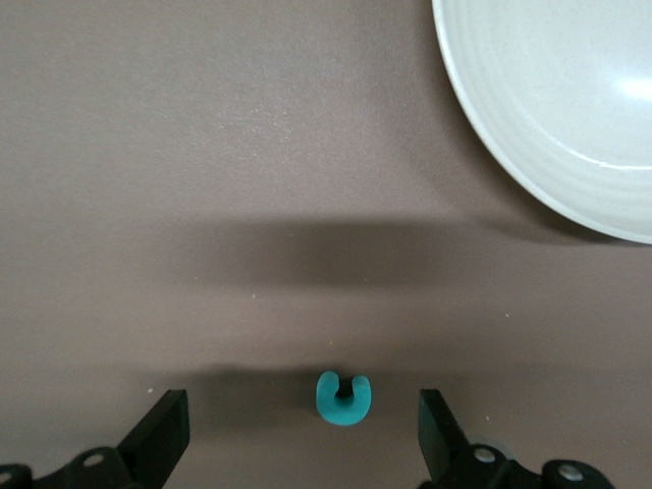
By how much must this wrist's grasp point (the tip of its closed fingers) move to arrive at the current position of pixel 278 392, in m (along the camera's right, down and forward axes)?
(-0.013, 0.005, 0.019)

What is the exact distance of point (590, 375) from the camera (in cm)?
18.6

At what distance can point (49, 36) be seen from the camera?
0.156 m

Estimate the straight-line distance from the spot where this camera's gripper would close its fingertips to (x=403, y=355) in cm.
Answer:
5.0

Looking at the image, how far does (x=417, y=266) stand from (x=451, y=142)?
5.5 centimetres

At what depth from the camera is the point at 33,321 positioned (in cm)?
17.5

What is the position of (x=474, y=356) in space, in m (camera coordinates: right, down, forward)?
(0.067, 0.050, 0.183)

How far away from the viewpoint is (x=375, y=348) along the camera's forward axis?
181 mm

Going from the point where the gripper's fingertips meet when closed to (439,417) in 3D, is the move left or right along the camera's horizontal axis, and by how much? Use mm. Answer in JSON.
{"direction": "right", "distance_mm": 46}

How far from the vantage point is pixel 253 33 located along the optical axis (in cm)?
15.8

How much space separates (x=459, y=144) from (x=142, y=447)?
0.160 m

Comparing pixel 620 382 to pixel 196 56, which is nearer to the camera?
pixel 196 56

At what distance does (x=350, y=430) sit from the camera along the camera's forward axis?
0.187 meters

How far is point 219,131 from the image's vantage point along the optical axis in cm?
16.4

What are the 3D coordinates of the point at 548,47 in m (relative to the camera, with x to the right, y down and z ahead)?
(0.087, -0.080, 0.156)

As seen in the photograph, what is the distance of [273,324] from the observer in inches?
7.00

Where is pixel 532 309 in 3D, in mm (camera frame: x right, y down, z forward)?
(93, 28, 180)

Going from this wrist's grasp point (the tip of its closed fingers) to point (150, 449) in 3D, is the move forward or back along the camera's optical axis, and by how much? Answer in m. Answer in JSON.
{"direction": "back", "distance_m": 0.046}

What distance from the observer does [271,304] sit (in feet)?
0.579

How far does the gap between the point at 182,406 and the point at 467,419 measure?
0.129 meters

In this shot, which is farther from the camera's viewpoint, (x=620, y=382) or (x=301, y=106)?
(x=620, y=382)

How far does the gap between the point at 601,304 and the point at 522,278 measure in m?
0.040

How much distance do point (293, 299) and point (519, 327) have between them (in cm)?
10.4

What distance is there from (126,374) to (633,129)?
24.4 centimetres

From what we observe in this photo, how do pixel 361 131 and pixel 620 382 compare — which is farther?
pixel 620 382
